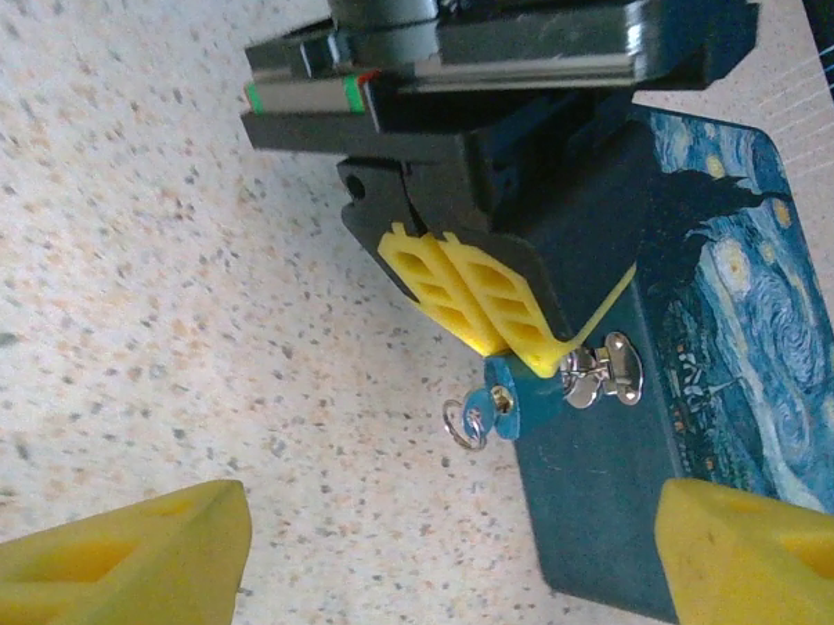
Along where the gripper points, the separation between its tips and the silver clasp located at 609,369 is 76 mm.
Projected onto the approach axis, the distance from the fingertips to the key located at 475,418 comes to 53 mm.
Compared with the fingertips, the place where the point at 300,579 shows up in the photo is lower.
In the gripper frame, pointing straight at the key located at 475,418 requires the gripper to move down.
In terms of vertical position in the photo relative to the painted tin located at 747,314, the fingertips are further down.
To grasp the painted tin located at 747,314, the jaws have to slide right.
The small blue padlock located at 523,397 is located 60 mm from the end effector's fingertips.
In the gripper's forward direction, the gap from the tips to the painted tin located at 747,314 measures 106 mm.
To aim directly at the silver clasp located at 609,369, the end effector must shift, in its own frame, down.
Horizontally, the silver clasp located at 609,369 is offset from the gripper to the right.
